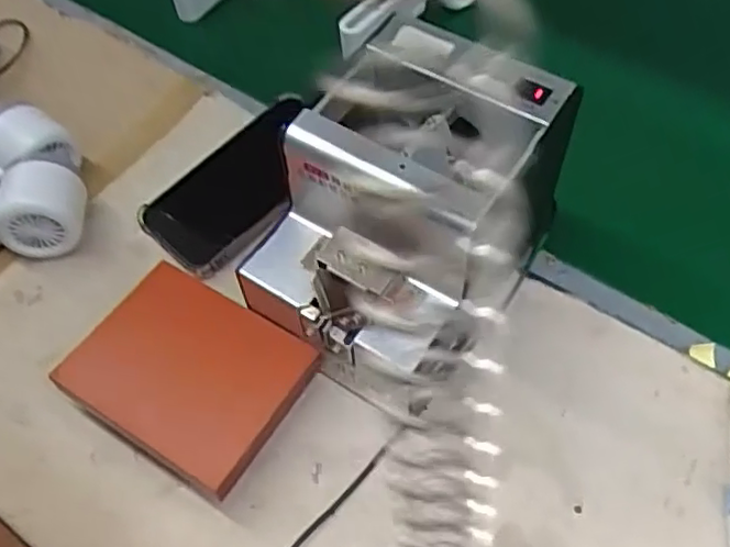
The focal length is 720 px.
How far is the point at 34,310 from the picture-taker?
20.55 inches

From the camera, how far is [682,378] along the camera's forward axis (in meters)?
0.456

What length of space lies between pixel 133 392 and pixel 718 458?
357 mm

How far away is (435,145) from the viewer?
425 millimetres

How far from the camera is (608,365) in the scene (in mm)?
462

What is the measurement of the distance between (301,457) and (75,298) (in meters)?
0.218

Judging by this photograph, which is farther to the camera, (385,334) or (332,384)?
(332,384)

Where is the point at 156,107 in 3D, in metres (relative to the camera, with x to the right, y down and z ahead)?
(-0.194, -0.155, 0.669)

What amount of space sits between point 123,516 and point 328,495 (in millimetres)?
122

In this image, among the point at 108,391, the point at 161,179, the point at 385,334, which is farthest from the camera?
the point at 161,179

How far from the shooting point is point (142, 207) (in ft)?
1.841

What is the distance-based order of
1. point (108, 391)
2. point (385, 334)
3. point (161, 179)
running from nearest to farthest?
point (385, 334) < point (108, 391) < point (161, 179)

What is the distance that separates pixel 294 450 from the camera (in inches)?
16.98

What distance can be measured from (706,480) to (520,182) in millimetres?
207

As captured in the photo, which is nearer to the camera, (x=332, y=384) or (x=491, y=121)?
(x=491, y=121)

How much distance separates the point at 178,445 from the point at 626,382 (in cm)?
28.2

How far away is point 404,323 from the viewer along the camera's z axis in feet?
1.295

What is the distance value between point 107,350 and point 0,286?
13.7cm

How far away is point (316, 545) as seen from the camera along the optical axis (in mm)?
408

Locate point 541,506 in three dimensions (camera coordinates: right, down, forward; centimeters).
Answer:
(10.2, 13.5, 41.4)

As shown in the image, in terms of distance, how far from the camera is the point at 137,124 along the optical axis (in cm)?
68.9

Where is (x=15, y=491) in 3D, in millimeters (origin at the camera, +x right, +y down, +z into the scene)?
(-210, 131, 432)
